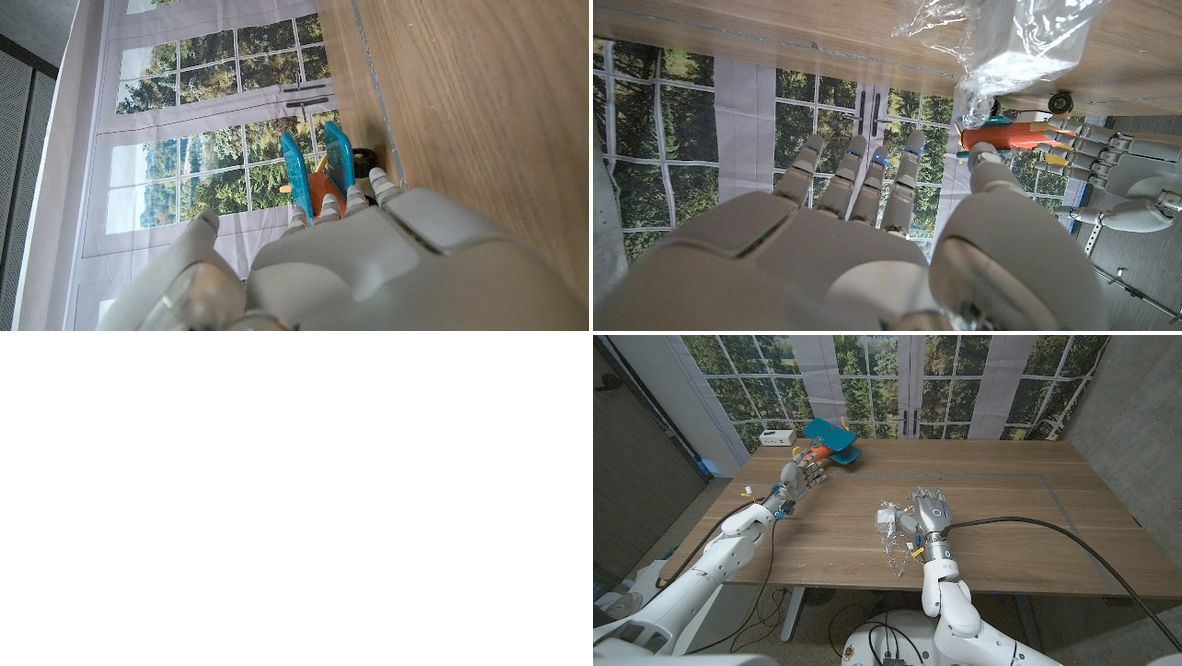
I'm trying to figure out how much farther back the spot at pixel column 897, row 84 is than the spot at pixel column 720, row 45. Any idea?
14.2cm.

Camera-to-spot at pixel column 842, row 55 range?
37.7cm.

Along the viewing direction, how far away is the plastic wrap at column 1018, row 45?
15.6cm.

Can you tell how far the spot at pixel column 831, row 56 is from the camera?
40.0cm.

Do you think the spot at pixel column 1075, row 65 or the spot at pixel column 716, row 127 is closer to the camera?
The spot at pixel column 1075, row 65.

